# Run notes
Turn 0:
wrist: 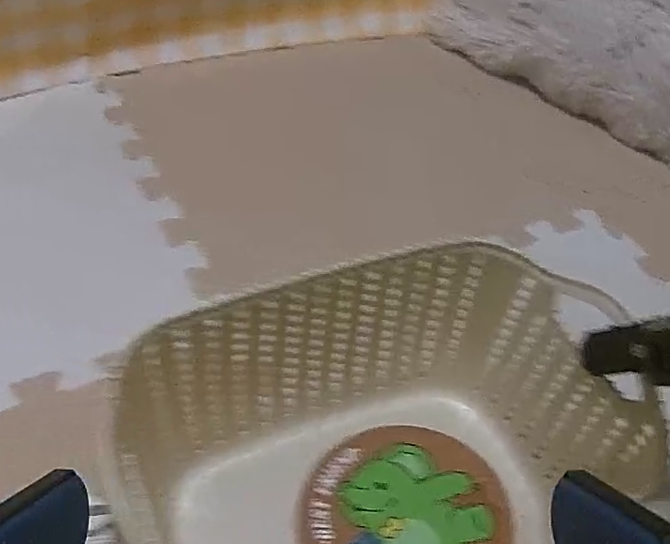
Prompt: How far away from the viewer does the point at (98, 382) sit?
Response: 34.6 cm.

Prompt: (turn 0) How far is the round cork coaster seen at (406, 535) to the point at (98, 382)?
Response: They're about 17.4 cm apart.

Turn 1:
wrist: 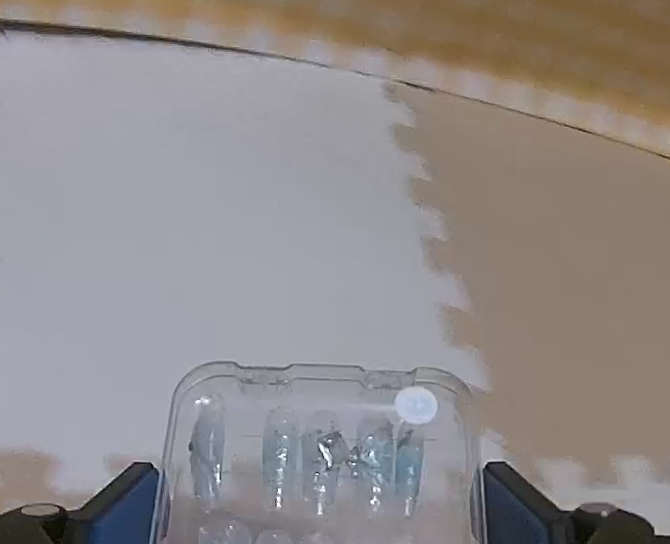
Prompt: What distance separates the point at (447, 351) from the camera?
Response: It's 34.5 cm away.

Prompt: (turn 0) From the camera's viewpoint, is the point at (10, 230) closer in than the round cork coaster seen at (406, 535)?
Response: no

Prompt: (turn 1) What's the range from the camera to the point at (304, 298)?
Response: 33.8 cm, roughly.

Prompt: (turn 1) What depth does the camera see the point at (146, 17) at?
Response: I'd say 41.5 cm.

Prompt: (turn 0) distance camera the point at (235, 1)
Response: 56.3 cm or so.

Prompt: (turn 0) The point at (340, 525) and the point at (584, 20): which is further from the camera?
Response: My answer is the point at (584, 20).

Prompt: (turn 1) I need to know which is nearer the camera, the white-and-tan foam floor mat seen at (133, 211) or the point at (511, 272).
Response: the white-and-tan foam floor mat seen at (133, 211)

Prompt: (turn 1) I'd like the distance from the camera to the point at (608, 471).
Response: Somewhere near 32.8 cm.

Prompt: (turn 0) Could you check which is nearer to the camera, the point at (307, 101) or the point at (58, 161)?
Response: Should be the point at (58, 161).

